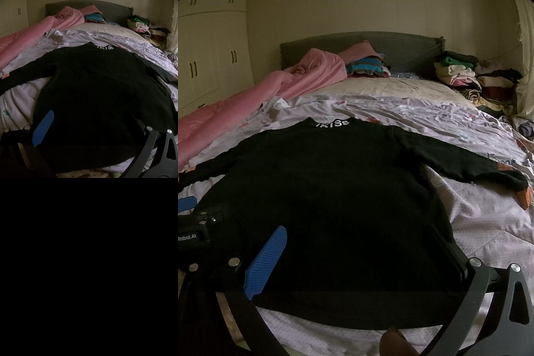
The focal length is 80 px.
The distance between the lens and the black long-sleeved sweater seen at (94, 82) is 224 mm.
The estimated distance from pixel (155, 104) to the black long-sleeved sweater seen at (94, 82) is 191 mm.
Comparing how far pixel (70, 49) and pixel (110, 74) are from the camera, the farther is pixel (70, 49).
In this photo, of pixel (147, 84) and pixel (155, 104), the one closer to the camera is pixel (155, 104).
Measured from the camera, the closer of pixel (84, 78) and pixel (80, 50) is pixel (84, 78).
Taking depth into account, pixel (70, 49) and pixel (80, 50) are 43 mm apart.
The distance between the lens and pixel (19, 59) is 304 mm.
